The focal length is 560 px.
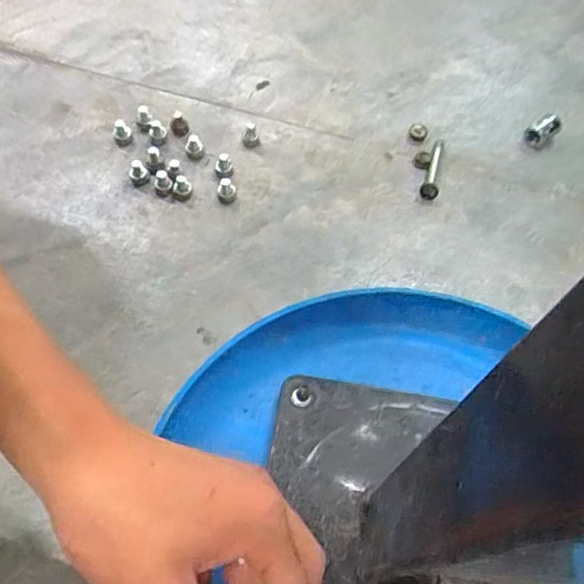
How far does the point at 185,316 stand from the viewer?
0.377m

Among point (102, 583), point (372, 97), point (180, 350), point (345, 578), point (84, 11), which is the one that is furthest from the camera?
point (84, 11)

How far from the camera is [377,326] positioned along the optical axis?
1.183 feet

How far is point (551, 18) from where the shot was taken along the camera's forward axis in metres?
0.571

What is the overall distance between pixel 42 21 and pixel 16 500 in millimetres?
442

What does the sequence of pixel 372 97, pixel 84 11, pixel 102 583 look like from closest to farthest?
pixel 102 583
pixel 372 97
pixel 84 11

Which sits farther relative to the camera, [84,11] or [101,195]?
[84,11]

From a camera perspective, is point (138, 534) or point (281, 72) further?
point (281, 72)

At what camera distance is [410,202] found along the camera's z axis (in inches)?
17.20

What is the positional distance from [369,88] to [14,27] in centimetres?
33.3

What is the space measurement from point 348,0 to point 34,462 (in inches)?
21.18

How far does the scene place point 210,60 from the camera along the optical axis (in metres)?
0.514

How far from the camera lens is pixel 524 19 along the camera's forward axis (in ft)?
1.869

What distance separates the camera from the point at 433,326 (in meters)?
0.359

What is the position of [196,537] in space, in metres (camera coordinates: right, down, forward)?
(-0.036, 0.092, 0.211)

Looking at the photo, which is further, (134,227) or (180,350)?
(134,227)

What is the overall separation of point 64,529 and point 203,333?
0.589ft

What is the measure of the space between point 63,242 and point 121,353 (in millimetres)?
103

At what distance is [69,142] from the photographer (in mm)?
454

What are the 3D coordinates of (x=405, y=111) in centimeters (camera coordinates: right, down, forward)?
(9.7, -15.5, 48.4)

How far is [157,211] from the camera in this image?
1.383 ft

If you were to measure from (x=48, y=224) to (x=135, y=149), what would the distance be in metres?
0.093

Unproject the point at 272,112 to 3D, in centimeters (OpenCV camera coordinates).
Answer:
(-1.7, -15.3, 47.9)
